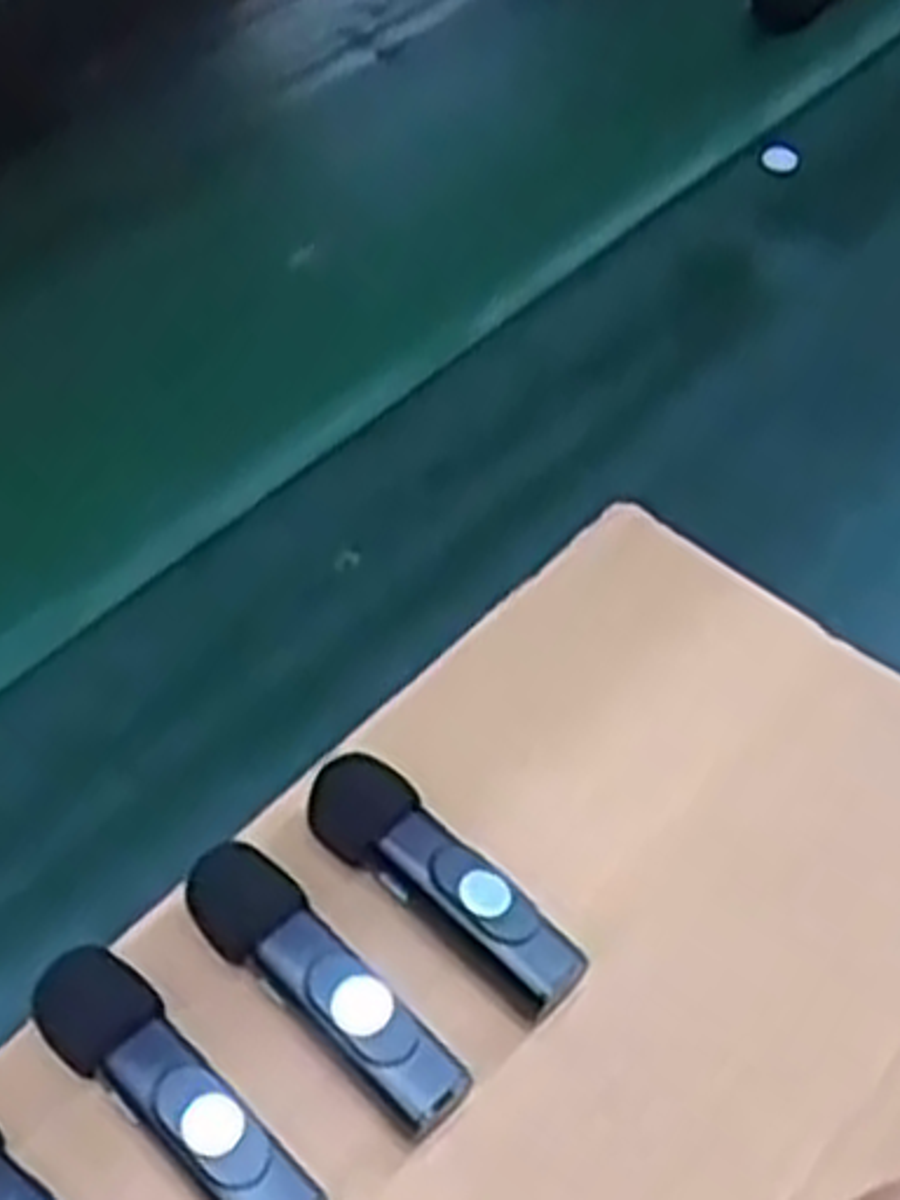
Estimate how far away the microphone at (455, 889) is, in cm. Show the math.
Opposite edges: (318, 772), (573, 985)
True size parallel to the image plane ≈ 6.5 cm
Size in the image = √((573 - 318)² + (985 - 772)²) = 332 px
Focal length ≈ 1670 px
Depth = focal length · true size / size in the image = 1670 · 6.5 / 332 = 32.7 cm
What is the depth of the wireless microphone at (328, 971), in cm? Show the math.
Opposite edges: (199, 859), (451, 1111)
True size parallel to the image plane ≈ 6.6 cm
Size in the image = √((451 - 199)² + (1111 - 859)²) = 356 px
Depth = focal length · true size / size in the image = 1670 · 6.6 / 356 = 31.0 cm
